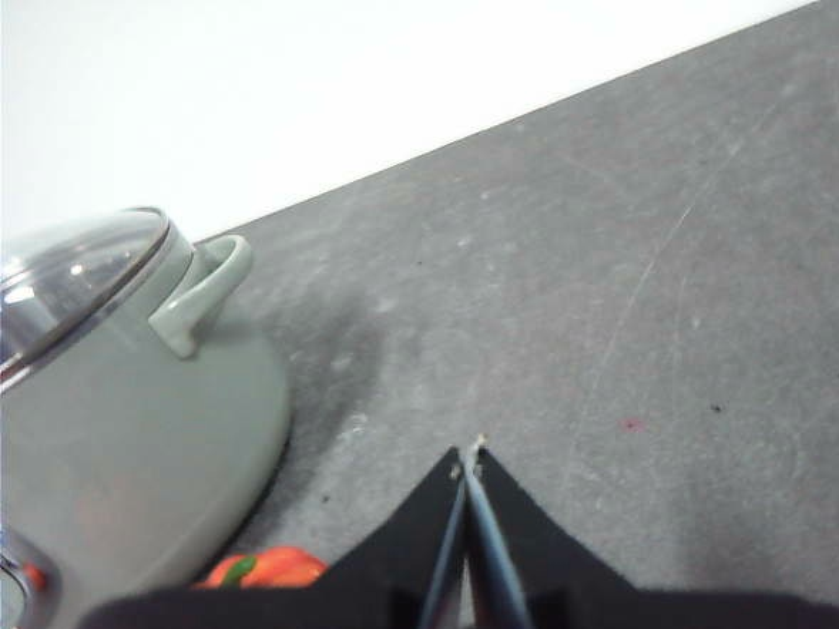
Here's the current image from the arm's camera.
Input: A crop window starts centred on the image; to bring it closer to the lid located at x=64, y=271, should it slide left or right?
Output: left
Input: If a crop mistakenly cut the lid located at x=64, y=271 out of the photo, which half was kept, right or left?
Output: right
